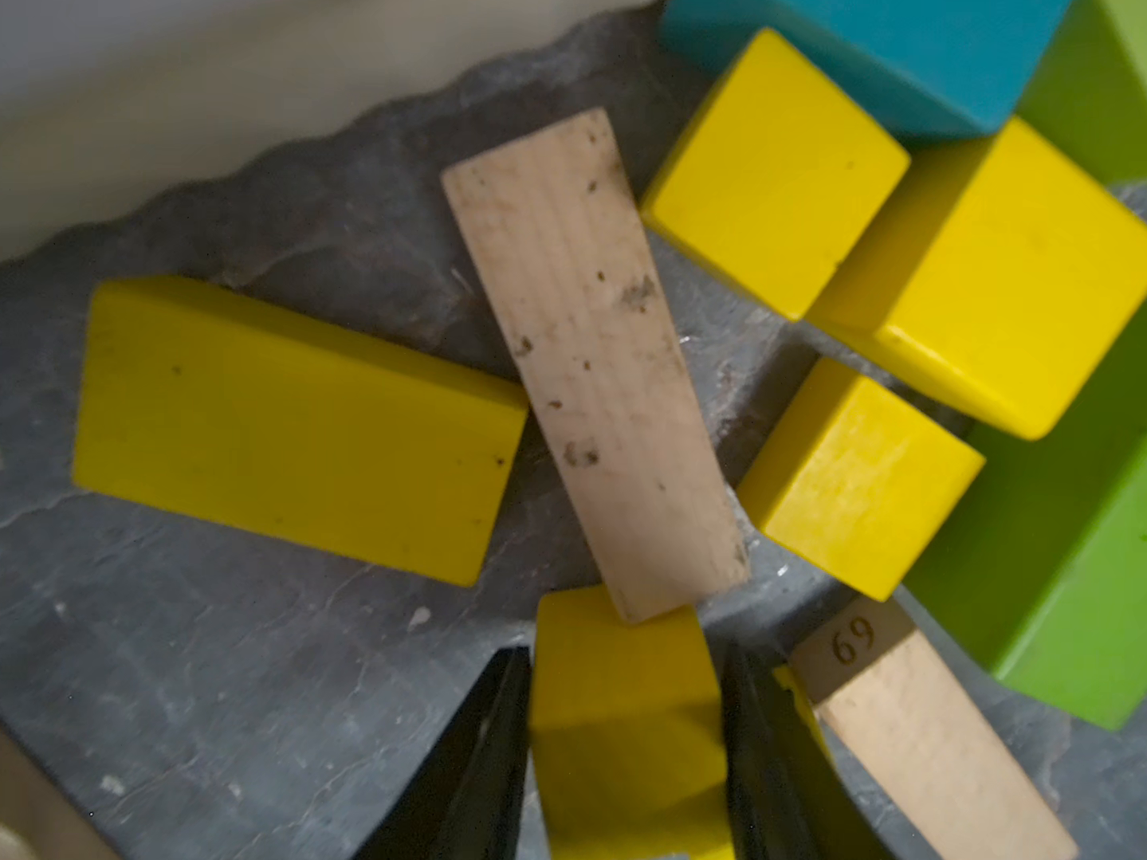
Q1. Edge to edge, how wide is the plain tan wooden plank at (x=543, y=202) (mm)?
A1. 24 mm

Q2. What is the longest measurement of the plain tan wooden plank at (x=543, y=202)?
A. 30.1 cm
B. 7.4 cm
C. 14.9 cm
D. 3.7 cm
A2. B

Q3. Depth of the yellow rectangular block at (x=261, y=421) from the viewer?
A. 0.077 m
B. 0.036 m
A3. A

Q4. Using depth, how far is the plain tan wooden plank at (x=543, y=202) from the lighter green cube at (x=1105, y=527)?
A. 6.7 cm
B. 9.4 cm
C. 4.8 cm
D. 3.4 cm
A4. B

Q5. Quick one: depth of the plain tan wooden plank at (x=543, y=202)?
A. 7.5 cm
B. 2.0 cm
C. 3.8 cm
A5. A

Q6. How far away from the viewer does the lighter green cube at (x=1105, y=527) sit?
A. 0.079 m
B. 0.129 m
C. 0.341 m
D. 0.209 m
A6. A

